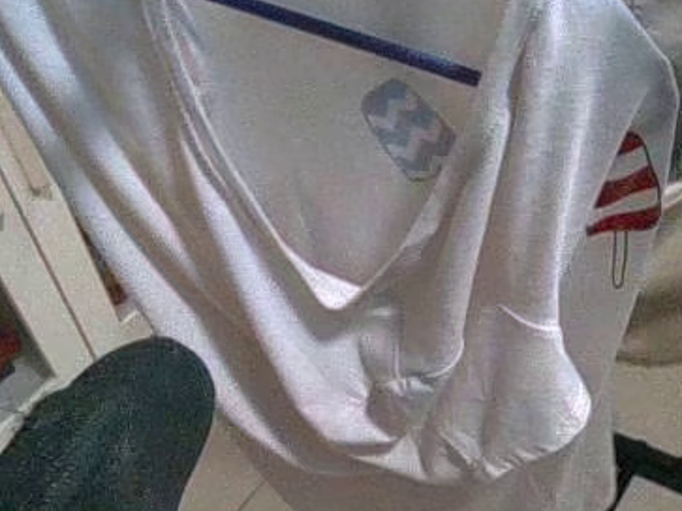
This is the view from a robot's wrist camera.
Looking through the camera, the spot at (0, 55) is about 37.0cm away.
The z-distance from the camera to the spot at (517, 2) is 29.6cm.
distance from the spot at (0, 55) to the spot at (299, 119) is roughly 14.1cm
Going straight from the spot at (517, 2) to the spot at (153, 156) covers 19.1cm.
The camera's distance to the spot at (273, 310) comes out to 41.3cm.
